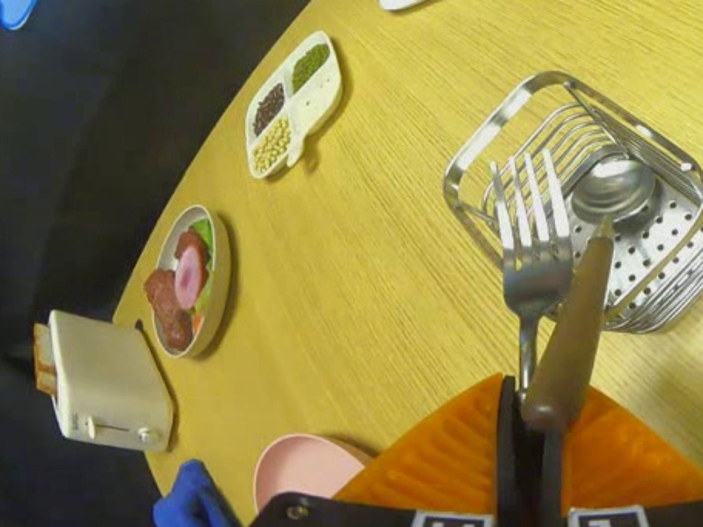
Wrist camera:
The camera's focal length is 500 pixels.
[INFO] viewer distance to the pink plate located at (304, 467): 351 mm
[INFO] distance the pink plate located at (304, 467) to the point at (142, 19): 625 mm
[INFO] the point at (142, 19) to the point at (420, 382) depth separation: 273 mm
